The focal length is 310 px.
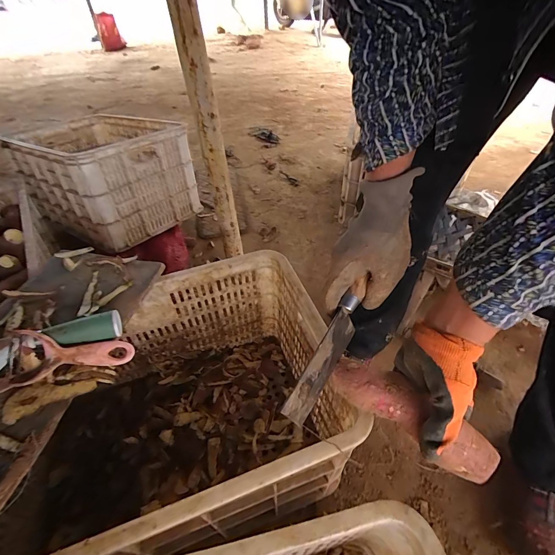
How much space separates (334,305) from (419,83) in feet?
0.756

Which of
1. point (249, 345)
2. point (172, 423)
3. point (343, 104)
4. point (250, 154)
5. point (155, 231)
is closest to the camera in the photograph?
point (172, 423)

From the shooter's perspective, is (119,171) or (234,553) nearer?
(234,553)

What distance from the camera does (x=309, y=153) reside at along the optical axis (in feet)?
4.909

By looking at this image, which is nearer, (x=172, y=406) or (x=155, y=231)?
(x=172, y=406)

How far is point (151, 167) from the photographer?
35.30 inches

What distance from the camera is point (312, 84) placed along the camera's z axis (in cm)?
223.3

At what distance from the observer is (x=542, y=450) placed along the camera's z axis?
1.643ft

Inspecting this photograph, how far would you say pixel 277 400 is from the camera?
663 mm

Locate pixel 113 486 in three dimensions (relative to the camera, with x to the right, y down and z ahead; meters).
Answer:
(-0.288, 0.367, 0.552)

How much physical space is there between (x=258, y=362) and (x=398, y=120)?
56.7cm

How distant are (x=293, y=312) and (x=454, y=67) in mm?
405

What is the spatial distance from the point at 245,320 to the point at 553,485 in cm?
59.5

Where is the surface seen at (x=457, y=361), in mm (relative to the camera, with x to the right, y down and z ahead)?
(168, 78, 293)

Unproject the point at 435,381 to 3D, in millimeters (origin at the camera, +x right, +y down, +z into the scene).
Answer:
(152, 100, 302)

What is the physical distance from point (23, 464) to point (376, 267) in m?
0.435

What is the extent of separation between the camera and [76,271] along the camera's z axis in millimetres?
551

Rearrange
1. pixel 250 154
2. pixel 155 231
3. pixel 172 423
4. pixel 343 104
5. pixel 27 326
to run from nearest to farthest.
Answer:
pixel 27 326 < pixel 172 423 < pixel 155 231 < pixel 250 154 < pixel 343 104

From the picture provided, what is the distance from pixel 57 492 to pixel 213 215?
0.856 meters

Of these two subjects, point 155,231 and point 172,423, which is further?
point 155,231

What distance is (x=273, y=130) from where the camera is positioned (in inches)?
65.97

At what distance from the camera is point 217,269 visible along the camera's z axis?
1.874 feet

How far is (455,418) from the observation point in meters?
0.301
